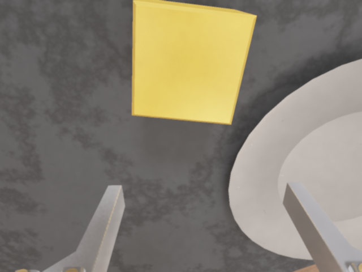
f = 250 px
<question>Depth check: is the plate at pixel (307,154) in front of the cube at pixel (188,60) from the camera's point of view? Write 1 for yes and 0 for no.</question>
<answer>0</answer>
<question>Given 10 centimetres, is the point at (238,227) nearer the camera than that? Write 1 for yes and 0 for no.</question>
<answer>0</answer>
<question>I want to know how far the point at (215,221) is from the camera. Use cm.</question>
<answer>24.7 centimetres</answer>
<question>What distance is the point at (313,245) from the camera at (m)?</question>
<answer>0.092 metres</answer>
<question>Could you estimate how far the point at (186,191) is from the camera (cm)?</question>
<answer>22.7 centimetres</answer>
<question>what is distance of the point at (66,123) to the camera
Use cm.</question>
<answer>19.1 centimetres</answer>
